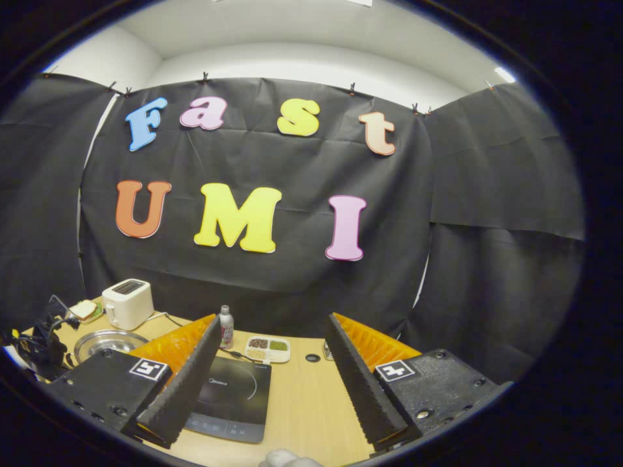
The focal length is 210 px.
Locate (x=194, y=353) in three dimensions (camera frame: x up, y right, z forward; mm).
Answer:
(-72, -57, 79)

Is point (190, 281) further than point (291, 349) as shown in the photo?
Yes

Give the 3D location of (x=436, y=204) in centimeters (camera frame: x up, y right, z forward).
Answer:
(15.4, 60.4, 85.8)

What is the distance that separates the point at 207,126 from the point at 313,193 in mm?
622

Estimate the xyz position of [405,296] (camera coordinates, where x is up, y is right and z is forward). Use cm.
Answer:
(-32.6, 45.6, 87.8)

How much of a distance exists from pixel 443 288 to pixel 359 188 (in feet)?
2.000

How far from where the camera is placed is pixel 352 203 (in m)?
0.850

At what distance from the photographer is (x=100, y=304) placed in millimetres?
485

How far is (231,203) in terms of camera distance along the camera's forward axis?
79.6 centimetres

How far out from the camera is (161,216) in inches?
29.13

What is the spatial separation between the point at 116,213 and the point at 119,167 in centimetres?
29.4

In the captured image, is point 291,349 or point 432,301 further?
point 432,301

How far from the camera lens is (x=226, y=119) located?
2.590 feet

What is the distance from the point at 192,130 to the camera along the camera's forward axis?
0.761 meters

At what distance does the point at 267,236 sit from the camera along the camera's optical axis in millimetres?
814

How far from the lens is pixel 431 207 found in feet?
2.942

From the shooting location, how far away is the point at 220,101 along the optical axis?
785mm

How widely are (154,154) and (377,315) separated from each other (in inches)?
53.82

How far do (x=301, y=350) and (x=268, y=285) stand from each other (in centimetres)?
32.8

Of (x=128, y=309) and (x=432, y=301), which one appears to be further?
(x=432, y=301)

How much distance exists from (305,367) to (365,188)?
80.5 centimetres
